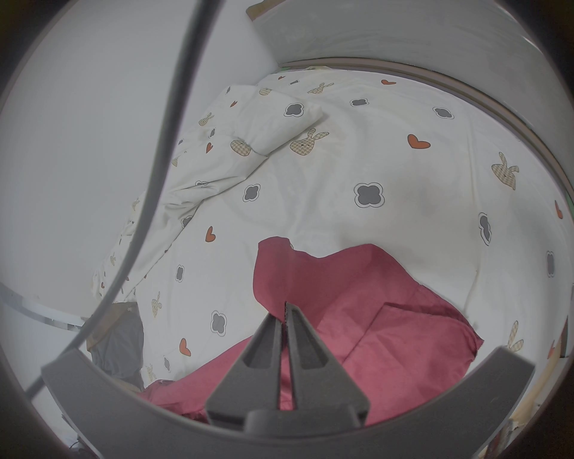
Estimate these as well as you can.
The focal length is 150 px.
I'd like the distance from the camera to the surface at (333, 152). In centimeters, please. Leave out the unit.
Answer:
26.4
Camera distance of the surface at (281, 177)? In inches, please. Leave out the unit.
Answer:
11.8
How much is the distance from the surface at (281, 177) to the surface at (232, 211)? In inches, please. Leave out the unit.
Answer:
5.1
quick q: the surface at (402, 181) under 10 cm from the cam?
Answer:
no
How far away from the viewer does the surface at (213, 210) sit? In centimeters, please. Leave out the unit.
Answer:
36.6
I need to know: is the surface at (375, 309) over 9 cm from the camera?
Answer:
yes
